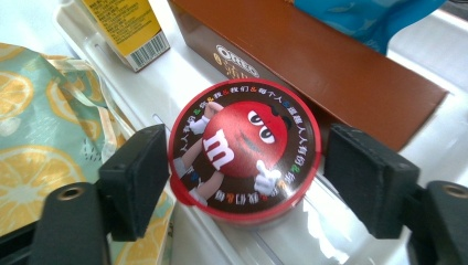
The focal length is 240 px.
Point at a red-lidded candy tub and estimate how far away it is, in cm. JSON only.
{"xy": [243, 146], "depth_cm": 8.9}
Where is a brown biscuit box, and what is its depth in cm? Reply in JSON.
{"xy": [331, 61], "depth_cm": 13.4}
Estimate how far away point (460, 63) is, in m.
0.17
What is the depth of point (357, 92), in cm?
12.4
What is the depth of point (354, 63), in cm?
13.1
